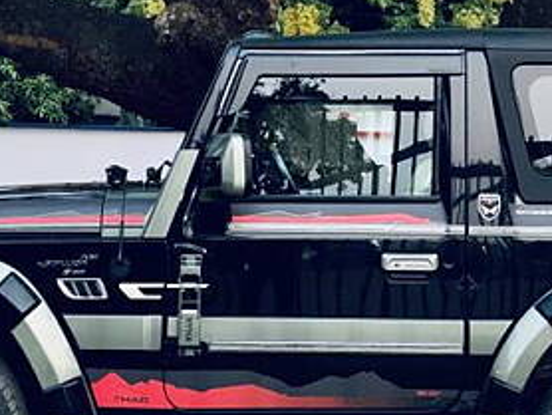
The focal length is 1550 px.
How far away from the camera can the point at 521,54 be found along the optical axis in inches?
239

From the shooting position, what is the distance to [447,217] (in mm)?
5972

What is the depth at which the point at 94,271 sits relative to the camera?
19.7 ft

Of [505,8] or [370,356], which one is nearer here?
[370,356]

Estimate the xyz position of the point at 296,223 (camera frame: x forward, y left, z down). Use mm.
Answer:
(5974, -81, 61)

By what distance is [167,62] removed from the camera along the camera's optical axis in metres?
9.27

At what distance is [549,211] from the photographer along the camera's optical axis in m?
5.96

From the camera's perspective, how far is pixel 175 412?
236 inches

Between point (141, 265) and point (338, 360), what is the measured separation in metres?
0.84

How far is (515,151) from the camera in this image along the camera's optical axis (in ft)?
19.7

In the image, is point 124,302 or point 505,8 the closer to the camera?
point 124,302

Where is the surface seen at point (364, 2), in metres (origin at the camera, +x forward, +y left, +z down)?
(27.24, -1.56, -3.62)

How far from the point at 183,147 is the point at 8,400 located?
117 centimetres

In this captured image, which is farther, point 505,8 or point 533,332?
point 505,8

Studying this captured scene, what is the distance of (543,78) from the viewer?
6.05m

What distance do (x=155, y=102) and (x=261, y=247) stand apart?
11.8 feet

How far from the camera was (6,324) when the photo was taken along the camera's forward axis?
6015 mm

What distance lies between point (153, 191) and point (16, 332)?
83 cm

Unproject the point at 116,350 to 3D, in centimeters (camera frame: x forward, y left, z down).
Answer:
(600, 62, 55)

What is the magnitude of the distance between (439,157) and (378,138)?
256 mm

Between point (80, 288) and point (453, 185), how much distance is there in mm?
1501
